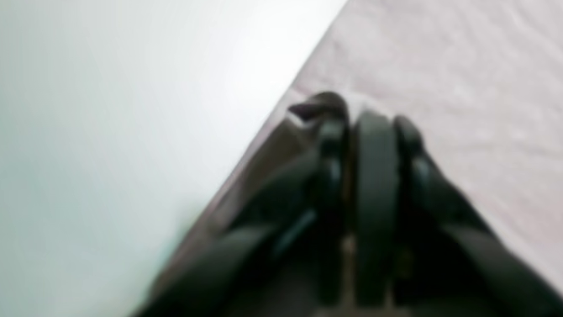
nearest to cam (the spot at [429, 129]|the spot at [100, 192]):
The spot at [100, 192]
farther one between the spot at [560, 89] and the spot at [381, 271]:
The spot at [560, 89]
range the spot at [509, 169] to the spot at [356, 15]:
11.1 cm
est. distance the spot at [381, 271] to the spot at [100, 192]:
12.5 cm
